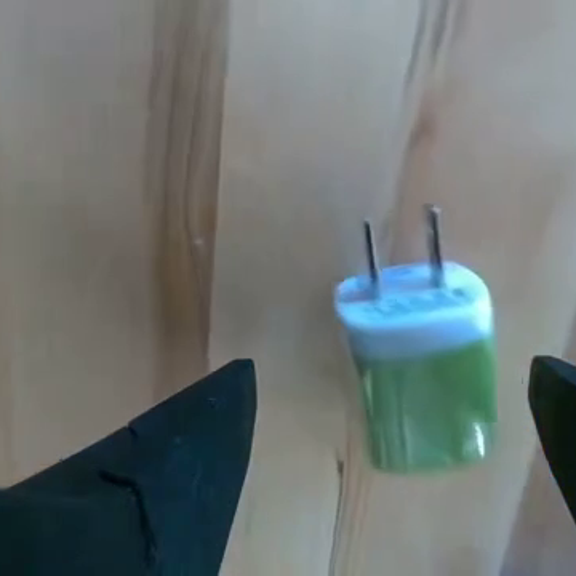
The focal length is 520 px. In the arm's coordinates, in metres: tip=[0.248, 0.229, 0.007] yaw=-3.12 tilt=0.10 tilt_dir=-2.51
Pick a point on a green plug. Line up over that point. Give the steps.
Green plug: pixel (416, 367)
Going straight down, the gripper lands at: (404, 377)
Error right in the image ~ 0.000 m
Error up in the image ~ 0.008 m
Image right, in the arm's axes = (cos(yaw), sin(yaw)) = (cos(-3.12), sin(-3.12)) = (-1.000, -0.022)
Image up, in the arm's axes = (-sin(yaw), cos(yaw)) = (0.022, -1.000)
Move = error right * image right + error up * image up = 0.000 * (-1.000, -0.022) + 0.008 * (0.022, -1.000) = (0.000, -0.008) m
New position = tip + move = (0.248, 0.229) + (0.000, -0.008) = (0.248, 0.221) m
Distance to move = sqrt(0.000**2 + (-0.008)**2) = 0.008 m
Lined up to begin with (within 0.02 m)? 0.008 < 0.02, so yes
